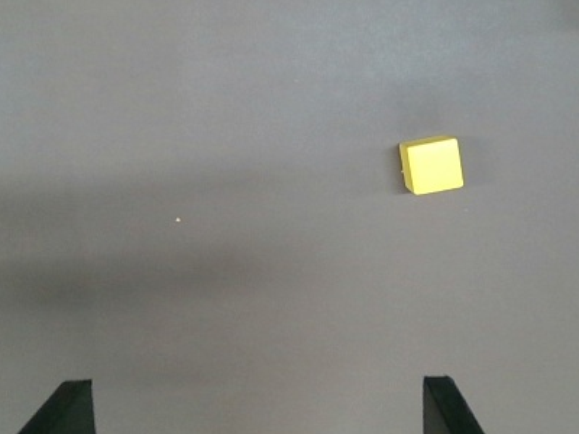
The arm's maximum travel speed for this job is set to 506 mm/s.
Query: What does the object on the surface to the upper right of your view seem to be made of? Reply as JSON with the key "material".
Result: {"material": "painted wood or plastic"}
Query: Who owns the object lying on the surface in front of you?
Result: Can't tell from the photo.
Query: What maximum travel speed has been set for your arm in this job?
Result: The maximum travel speed for my arm is set to 506 mm/s.
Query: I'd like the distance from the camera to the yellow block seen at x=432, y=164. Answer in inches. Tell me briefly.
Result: About 21.5 inches.
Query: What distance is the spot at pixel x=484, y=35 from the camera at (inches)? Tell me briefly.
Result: About 22.3 inches.
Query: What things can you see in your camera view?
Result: I can see a yellow block and a tiny pale speck on a plain grey surface, with two dark gripper fingertips at the bottom edge.
